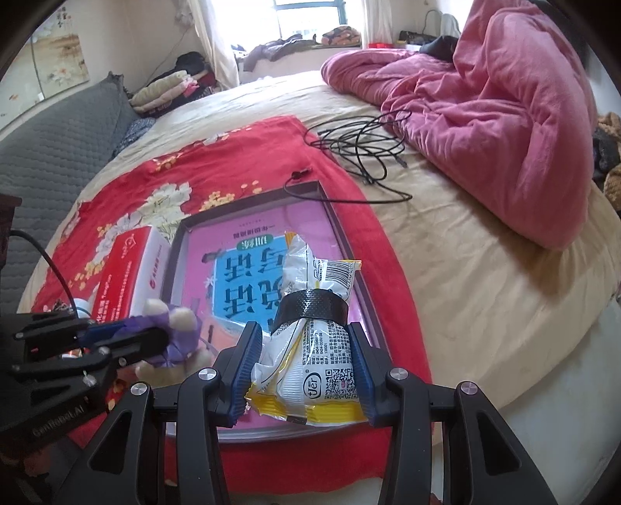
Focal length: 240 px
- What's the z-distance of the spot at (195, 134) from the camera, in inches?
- 28.7 in
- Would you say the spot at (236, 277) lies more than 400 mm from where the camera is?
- no
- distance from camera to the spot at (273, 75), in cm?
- 208.7 cm
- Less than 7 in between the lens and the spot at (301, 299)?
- yes
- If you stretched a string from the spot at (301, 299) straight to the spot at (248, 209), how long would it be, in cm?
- 26.1 cm
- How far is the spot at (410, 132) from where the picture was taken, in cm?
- 40.2 cm
